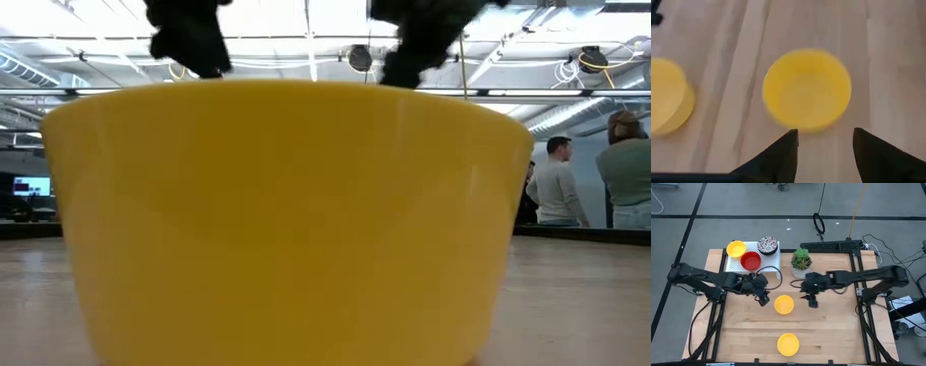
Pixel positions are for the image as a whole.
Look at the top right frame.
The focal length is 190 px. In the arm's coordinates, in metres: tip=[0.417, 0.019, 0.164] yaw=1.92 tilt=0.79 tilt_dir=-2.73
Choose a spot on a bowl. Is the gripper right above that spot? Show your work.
Bowl: at (806, 88)
Going straight down, the gripper lands at: (821, 165)
Gap right in the image ≈ -0.020 m
Gap up in the image ≈ 0.116 m
Image right, in the arm's axes = (cos(yaw), sin(yaw)) = (cos(1.92), sin(1.92)) = (-0.342, 0.940)
Image up, in the arm's axes = (-sin(yaw), cos(yaw)) = (-0.940, -0.342)
Move = gap right × image right + gap up × image up = -0.020 × (-0.342, 0.940) + 0.116 × (-0.940, -0.342) = (-0.102, -0.058) m
New position = tip + move = (0.417, 0.019) + (-0.102, -0.058) = (0.315, -0.039) m
Distance to move = √((-0.102)² + (-0.058)²) = 0.117 m
Lined up (within 0.02 m)? 0.117 ≥ 0.02, so no
